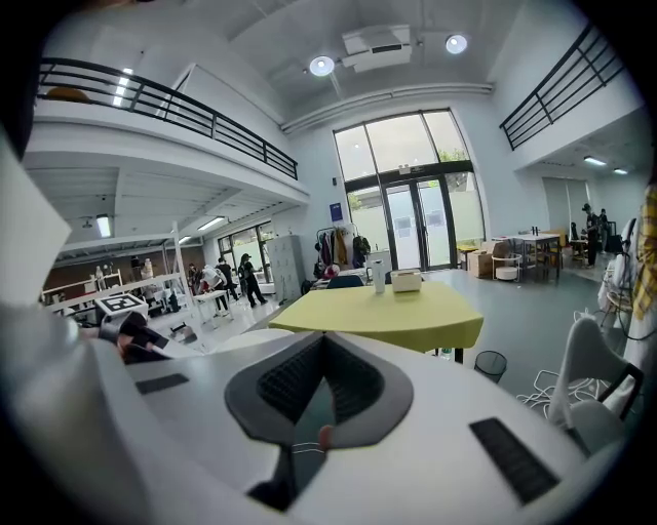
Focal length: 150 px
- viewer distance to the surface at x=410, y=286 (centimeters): 100
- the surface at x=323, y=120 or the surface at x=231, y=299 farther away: surface at x=231, y=299
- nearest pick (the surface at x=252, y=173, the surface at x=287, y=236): surface at x=252, y=173
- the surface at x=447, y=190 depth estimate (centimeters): 322
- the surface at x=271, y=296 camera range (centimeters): 494
